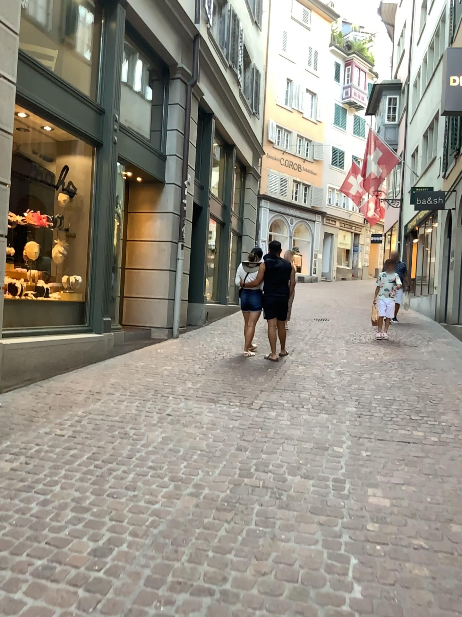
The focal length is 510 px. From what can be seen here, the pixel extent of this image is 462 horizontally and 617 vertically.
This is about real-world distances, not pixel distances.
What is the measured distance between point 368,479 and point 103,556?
1647 millimetres

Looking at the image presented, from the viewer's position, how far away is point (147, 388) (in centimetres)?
495

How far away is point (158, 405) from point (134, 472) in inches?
53.2

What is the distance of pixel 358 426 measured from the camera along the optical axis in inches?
162

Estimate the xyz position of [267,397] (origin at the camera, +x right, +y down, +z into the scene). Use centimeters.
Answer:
(35, 91, 485)

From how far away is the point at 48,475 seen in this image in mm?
3023

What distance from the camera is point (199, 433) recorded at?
382 centimetres

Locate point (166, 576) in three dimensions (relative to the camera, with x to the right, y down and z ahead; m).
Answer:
(-0.27, 1.14, 2.13)

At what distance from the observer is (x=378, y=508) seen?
276 cm

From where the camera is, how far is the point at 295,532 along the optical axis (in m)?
2.49

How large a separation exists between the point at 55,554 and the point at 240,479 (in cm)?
118

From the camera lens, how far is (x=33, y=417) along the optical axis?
4.03m

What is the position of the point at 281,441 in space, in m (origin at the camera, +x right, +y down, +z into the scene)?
(0.37, 1.01, 3.73)

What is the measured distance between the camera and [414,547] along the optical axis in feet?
7.89

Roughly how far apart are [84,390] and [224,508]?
2.47 m

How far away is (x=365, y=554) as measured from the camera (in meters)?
2.33
